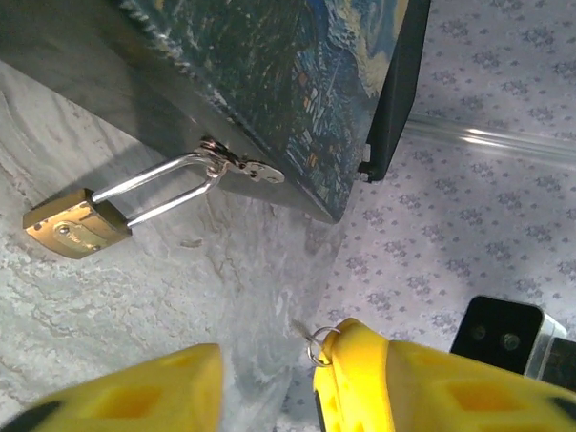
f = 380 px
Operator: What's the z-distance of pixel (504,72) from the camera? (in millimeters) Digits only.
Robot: 648
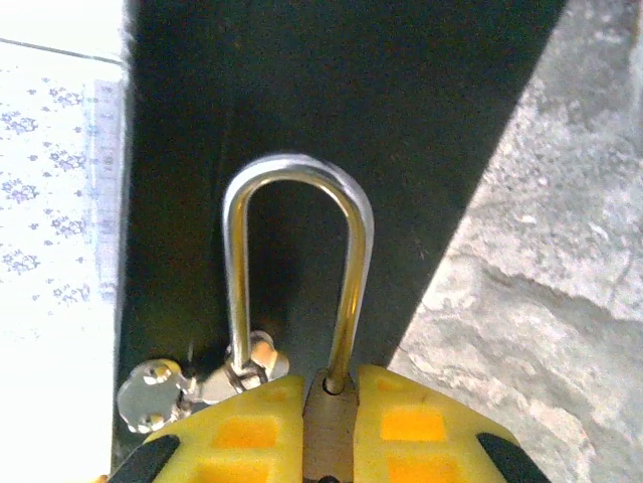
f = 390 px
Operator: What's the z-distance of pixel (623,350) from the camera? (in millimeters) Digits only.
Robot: 78
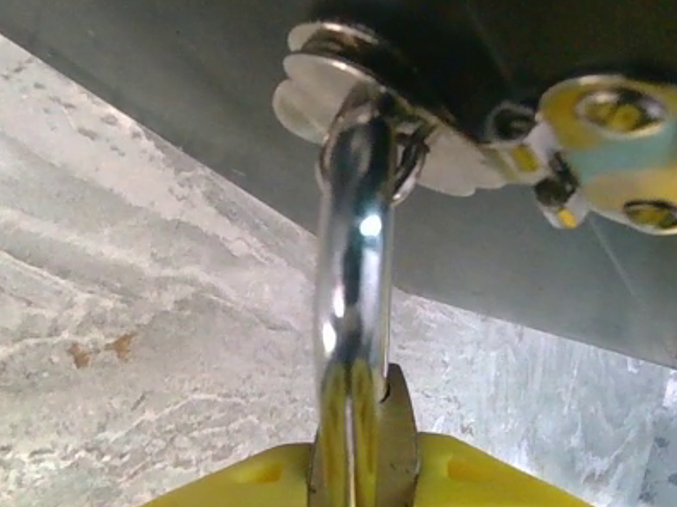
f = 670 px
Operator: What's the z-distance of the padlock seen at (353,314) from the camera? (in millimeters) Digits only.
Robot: 63
